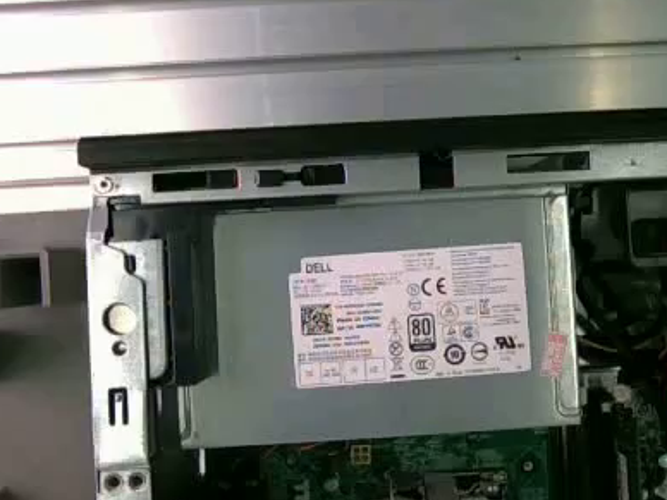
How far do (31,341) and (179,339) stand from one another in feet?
0.685

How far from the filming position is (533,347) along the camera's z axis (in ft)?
0.721

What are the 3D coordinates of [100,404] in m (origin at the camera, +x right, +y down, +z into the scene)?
(-0.070, 0.047, 0.213)

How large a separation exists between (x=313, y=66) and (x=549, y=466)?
254 millimetres

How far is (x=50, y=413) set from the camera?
385 millimetres

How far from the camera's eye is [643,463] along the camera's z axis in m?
0.339

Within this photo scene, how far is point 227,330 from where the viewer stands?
0.225m

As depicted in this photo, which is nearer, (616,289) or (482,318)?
(482,318)

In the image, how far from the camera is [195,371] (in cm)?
21.6

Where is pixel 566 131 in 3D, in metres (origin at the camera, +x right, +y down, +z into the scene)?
(0.074, -0.038, 0.209)

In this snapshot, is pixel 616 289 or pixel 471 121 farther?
pixel 616 289

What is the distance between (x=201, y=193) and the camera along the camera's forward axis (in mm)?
216

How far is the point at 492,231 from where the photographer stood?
221 millimetres

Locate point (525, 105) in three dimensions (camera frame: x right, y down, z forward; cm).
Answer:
(10.9, -8.2, 37.7)

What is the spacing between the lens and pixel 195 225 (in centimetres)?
22.0

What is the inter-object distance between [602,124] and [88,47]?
29.7cm

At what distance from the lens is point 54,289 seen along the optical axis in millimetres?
349

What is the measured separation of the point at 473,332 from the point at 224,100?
0.741ft

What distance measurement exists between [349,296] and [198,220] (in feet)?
0.178

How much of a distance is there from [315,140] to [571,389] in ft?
0.382

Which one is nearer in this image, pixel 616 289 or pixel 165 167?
pixel 165 167
